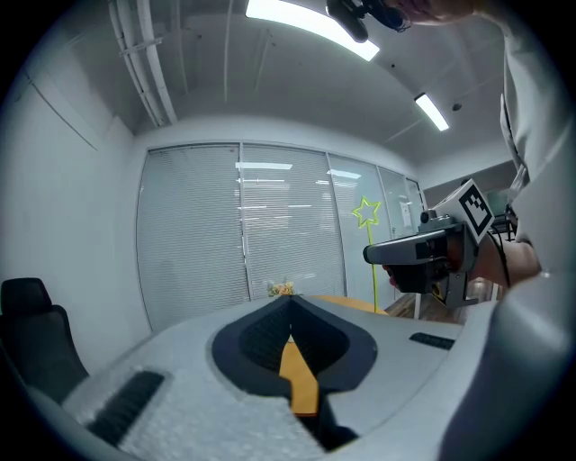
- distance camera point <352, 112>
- 1903 millimeters from the camera.
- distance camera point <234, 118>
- 1313 millimeters from the camera.
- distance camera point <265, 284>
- 1234 millimeters from the camera.
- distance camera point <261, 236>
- 1278 millimeters from the camera.
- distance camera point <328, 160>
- 1635 millimeters from the camera.
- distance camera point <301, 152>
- 1538 millimeters from the camera.
